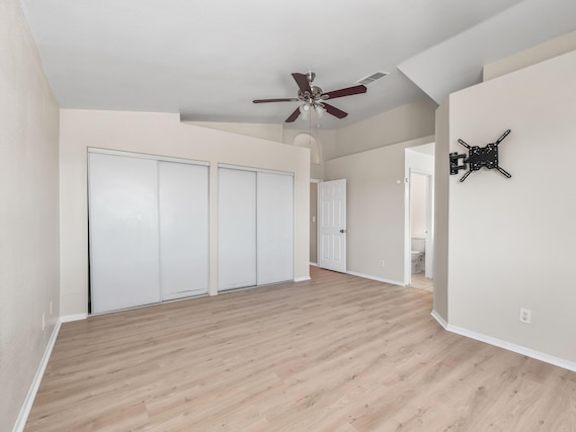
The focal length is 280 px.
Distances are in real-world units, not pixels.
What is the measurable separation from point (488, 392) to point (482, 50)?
3.10 metres

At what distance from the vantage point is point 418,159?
5100 mm

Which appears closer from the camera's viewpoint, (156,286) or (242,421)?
(242,421)

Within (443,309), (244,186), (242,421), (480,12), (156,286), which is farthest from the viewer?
(244,186)

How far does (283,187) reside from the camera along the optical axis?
5183 millimetres

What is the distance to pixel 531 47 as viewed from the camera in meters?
2.60

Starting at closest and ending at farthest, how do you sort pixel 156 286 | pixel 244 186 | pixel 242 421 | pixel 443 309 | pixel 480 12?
pixel 242 421 → pixel 480 12 → pixel 443 309 → pixel 156 286 → pixel 244 186

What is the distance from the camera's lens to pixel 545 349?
2376 millimetres

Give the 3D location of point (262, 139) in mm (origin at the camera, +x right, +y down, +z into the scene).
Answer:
(-451, -1410, 5239)

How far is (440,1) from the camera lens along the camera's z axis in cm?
227

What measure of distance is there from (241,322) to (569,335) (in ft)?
10.1

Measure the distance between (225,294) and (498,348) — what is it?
350cm

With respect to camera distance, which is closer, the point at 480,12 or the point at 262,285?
the point at 480,12

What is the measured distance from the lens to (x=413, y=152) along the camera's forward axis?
5.01 meters

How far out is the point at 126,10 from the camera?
206 cm

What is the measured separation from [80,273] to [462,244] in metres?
4.39

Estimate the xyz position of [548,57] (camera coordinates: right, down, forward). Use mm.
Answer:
(2394, -1460, 2512)

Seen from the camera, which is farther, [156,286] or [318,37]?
[156,286]

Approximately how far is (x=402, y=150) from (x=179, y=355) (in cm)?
446

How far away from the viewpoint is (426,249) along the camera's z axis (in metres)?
5.58

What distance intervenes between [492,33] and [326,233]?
4453 millimetres

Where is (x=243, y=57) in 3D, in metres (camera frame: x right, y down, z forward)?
(-0.44, -1.58, 2.86)

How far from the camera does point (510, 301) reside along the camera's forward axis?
8.51 feet
